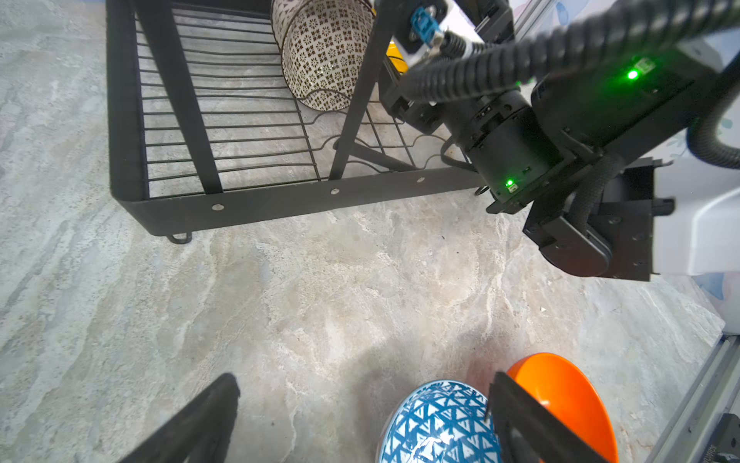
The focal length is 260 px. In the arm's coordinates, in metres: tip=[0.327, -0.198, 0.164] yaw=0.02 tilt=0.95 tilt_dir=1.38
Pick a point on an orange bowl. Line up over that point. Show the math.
Orange bowl: at (548, 377)
Where the gripper would land: (312, 379)
Gap right in the picture ≈ 0.223 m
Gap up in the picture ≈ 0.000 m
Picture right, in the arm's axes = (cos(yaw), sin(yaw)) = (cos(0.02), sin(0.02)) = (1.000, 0.020)
Picture up, in the arm's axes = (-sin(yaw), cos(yaw)) = (-0.020, 1.000)
Move = gap right × picture right + gap up × picture up = 0.223 × (1.000, 0.020) + 0.000 × (-0.020, 1.000) = (0.223, 0.004) m
New position = tip + move = (0.327, -0.198) + (0.223, 0.004) = (0.550, -0.194) m
Distance to move = √(0.223² + 0.004²) = 0.223 m
Already lined up (within 0.02 m)? 0.223 ≥ 0.02, so no
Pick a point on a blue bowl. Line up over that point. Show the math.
Blue bowl: at (438, 428)
Where the gripper would land: (312, 379)
Gap right in the picture ≈ 0.091 m
Gap up in the picture ≈ -0.031 m
Picture right, in the arm's axes = (cos(yaw), sin(yaw)) = (cos(0.02), sin(0.02)) = (1.000, 0.020)
Picture up, in the arm's axes = (-sin(yaw), cos(yaw)) = (-0.020, 1.000)
Move = gap right × picture right + gap up × picture up = 0.091 × (1.000, 0.020) + (-0.031) × (-0.020, 1.000) = (0.092, -0.029) m
New position = tip + move = (0.327, -0.198) + (0.092, -0.029) = (0.419, -0.227) m
Distance to move = √(0.092² + (-0.029)²) = 0.096 m
Already lined up (within 0.02 m)? 0.096 ≥ 0.02, so no
